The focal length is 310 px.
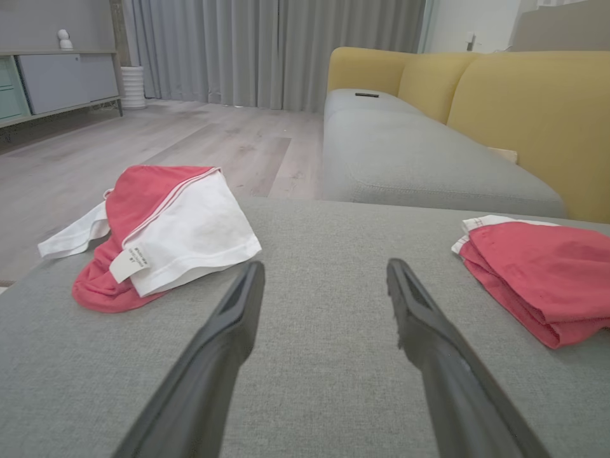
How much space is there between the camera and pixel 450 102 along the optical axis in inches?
63.92

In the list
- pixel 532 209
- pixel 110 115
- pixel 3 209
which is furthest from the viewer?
pixel 110 115

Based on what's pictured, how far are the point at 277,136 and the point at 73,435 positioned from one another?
8.176 feet

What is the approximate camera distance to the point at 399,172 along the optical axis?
732 mm

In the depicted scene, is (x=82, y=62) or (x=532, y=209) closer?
(x=532, y=209)

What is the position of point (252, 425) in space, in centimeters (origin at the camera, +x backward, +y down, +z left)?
(-19.0, 12.3, 3.3)

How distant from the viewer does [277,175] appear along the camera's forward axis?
1.71m

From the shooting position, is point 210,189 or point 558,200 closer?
point 210,189

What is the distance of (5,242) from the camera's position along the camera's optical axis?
1007 millimetres

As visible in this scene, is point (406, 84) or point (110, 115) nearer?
point (406, 84)

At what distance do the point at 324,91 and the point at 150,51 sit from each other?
196.3cm

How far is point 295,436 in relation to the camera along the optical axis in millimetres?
185

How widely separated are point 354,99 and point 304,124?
3.751ft

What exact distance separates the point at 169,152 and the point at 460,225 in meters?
1.89

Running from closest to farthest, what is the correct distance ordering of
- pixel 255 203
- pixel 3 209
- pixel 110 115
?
pixel 255 203
pixel 3 209
pixel 110 115

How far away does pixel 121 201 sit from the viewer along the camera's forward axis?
0.35 meters

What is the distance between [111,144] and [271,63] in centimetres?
217.0

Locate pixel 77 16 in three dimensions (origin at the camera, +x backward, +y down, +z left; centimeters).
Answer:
(-262.8, -176.0, 187.7)

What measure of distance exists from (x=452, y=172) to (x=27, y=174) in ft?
6.07

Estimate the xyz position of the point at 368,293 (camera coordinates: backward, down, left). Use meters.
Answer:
(-0.289, 0.061, -0.061)

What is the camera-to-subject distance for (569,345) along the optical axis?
9.41 inches

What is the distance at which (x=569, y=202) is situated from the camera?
0.74m

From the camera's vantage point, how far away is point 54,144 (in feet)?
6.39
